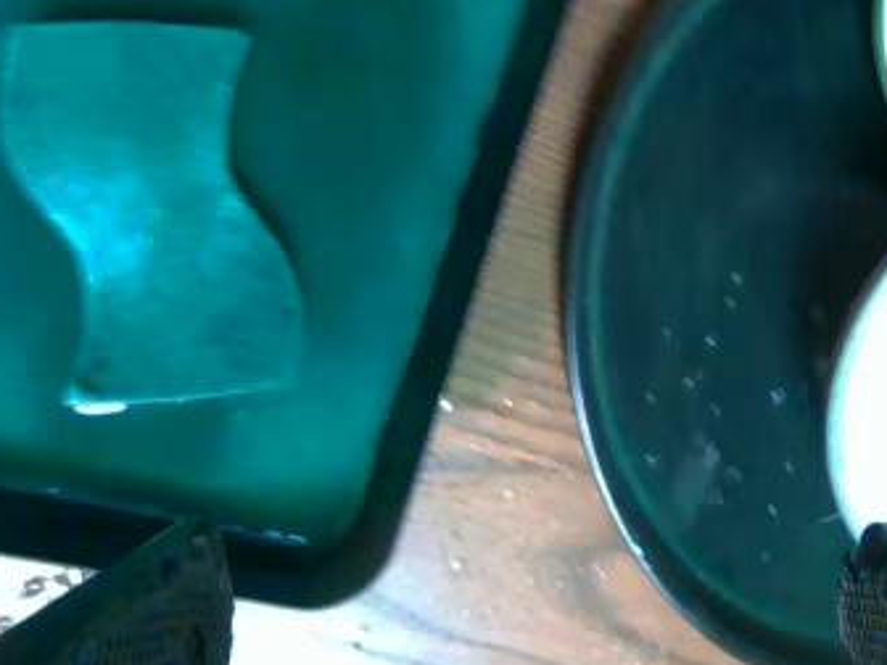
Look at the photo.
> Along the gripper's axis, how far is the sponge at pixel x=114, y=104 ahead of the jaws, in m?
0.178 metres from the fingertips.
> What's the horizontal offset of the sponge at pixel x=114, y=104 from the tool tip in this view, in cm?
Around 12.6 centimetres left.
